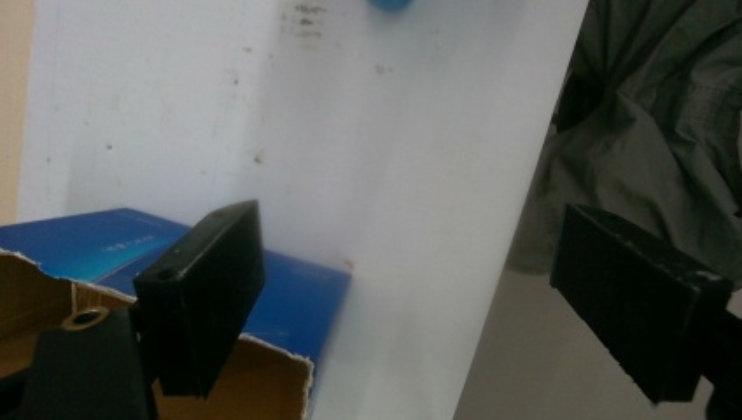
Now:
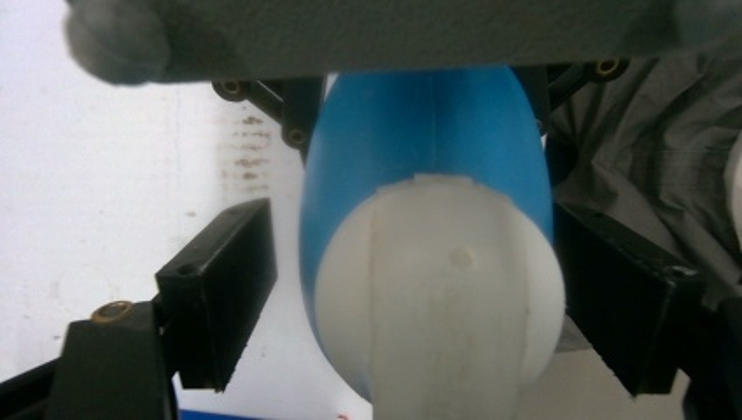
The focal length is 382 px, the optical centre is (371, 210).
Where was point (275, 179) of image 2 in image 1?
[328, 28]
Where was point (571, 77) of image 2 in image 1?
moved
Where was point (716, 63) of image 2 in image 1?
out of view
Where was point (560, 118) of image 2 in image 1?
[595, 53]
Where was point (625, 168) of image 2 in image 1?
[647, 104]
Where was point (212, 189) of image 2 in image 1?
[270, 29]
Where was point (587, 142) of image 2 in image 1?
[615, 77]
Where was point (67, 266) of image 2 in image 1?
[129, 82]
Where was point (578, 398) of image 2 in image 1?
[556, 375]
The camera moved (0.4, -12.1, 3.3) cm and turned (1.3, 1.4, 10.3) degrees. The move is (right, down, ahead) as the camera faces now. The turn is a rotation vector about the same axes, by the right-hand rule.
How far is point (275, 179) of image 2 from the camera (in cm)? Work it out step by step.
Same point in image 1: (328, 28)
Lens distortion: small
Without the rotation = (328, 28) rotated by (-1.3, -1.4, -10.3) degrees = (288, 49)
Shift in y = 49 - 179 = -130 px
Pixels from centre = 49 - 210 = -161 px
Depth = (focal length × move down - pixels from centre × move ahead) / shift = (382 × (-12.1) - (-161) × 3.3) / (-130) = (-4622.2 - (-531.3)) / (-130) = -4090.9 / (-130) = 31.5 cm
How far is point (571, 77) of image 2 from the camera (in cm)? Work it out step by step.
Same point in image 1: it moved, so can't triangulate
Estimated depth ≈ 8.6 cm
